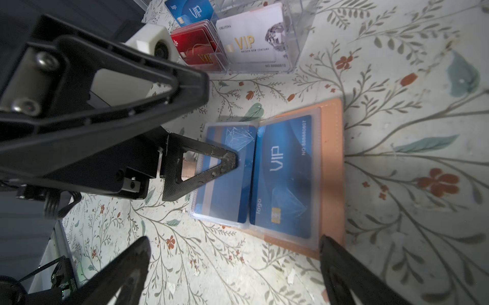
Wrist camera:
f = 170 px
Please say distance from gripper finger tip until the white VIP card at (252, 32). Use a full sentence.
The separation between the fingertips and the white VIP card at (252, 32) measures 18.2 cm.

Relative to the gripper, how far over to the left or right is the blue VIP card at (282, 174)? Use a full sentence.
The horizontal offset in the image from the tool tip to the blue VIP card at (282, 174) is 4.0 cm to the right.

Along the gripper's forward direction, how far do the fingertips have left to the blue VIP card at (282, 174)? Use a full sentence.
Projected onto the approach axis, the distance from the fingertips to the blue VIP card at (282, 174) comes to 5.4 cm.

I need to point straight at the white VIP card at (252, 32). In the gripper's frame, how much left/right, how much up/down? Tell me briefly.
You'd move 2.0 cm to the right and 10.8 cm up.

